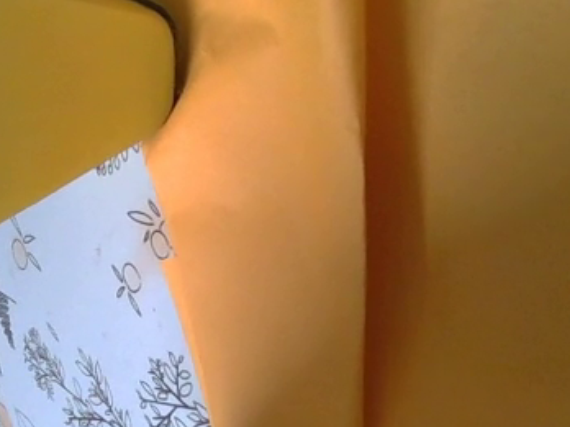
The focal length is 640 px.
pixel (443,301) depth = 7 centimetres.
pixel (421,226) range from camera = 7 centimetres.
farthest of pixel (182,296) and pixel (53,66) = Pixel (182,296).
pixel (146,367) range from camera = 12 centimetres.
pixel (182,296) to pixel (290,228) dist = 3 centimetres.
distance between pixel (217,257) and pixel (421,226) = 3 centimetres.
pixel (290,228) camera range = 8 centimetres.
